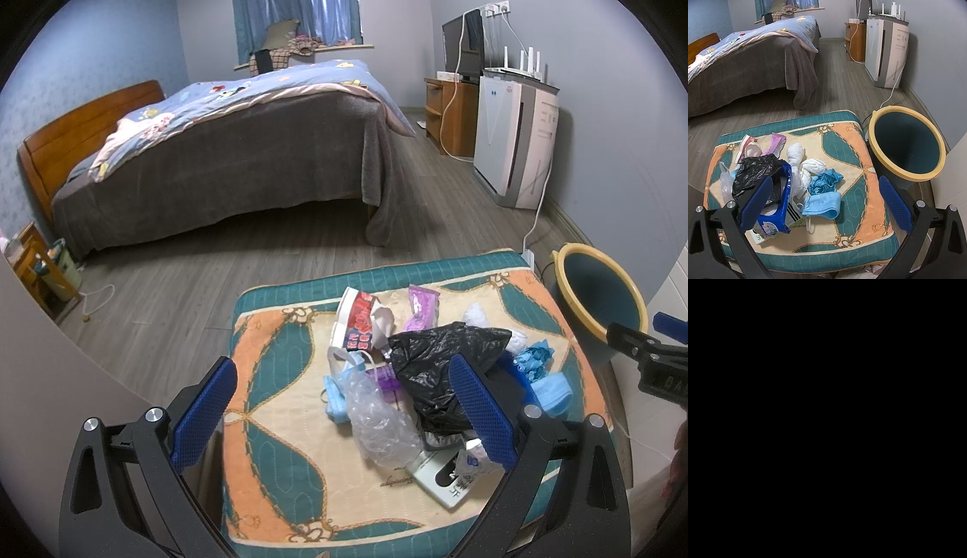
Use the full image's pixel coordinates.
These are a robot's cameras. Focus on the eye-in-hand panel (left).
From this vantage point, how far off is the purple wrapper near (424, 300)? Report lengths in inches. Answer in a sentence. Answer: The distance between the lens and the purple wrapper near (424, 300) is 14.4 inches.
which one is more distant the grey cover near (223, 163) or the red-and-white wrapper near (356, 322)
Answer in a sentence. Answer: Comparing the red-and-white wrapper near (356, 322) and the grey cover near (223, 163), the more distant object is the grey cover.
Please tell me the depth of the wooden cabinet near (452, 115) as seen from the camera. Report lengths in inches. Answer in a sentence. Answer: Looking through the camera, the wooden cabinet near (452, 115) is about 49.1 inches away.
